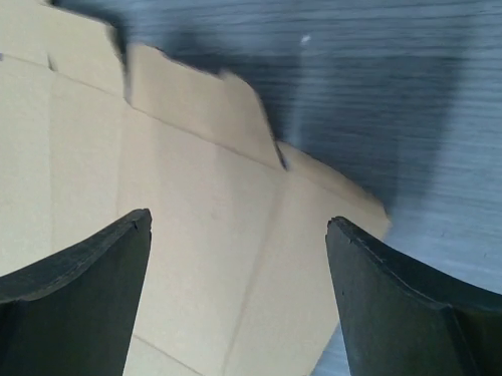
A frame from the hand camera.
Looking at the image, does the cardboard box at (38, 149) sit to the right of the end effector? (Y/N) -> N.
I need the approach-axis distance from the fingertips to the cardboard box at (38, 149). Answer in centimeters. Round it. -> Roughly 9 cm.
